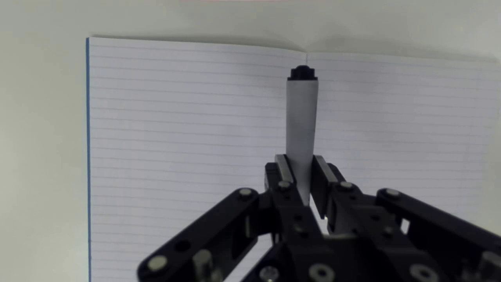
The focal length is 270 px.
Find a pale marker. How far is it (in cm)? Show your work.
Position in the image: (301, 115)
Endpoints: (285, 135), (314, 135)
Apparent size = 314 - 285 = 29 px
True size ≈ 1.6 cm
Depth = focal length × true size / apparent size = 270 × 1.6 / 29 = 14.9 cm
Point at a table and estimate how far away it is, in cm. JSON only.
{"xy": [43, 157], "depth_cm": 21.7}
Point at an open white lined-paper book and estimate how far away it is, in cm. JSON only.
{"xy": [175, 137], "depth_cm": 22.0}
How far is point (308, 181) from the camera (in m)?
0.164
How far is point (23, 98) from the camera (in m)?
0.211
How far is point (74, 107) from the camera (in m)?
0.214
